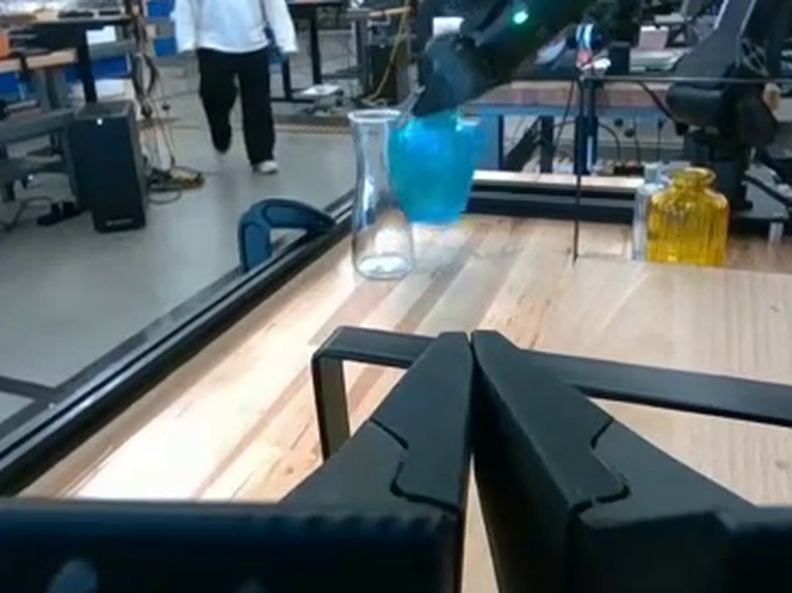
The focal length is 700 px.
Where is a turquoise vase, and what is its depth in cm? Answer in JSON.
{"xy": [434, 141], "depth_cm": 60.5}
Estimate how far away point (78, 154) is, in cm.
346.4
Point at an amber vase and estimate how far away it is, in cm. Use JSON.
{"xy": [689, 216], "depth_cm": 55.6}
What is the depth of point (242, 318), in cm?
56.1
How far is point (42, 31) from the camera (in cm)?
377.7
